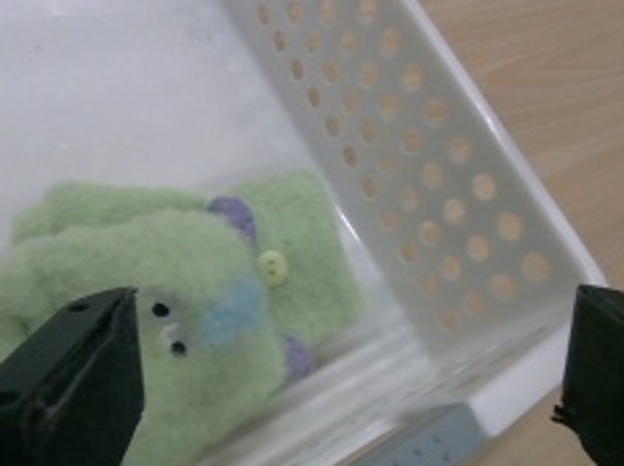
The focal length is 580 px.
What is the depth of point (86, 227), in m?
0.147
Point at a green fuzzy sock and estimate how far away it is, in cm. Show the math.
Pixel: (233, 323)
Edge pixels: (67, 184), (255, 412)
Span in the image = √((255 - 67)² + (412 - 184)²) = 296 px
Real span ≈ 8.5 cm
Distance from the camera = focal length · real span / span in the image = 580 · 8.5 / 296 = 16.7 cm
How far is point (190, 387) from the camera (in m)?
0.150
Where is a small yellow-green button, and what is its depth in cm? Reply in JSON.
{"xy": [273, 259], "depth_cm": 18.3}
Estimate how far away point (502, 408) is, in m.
0.138
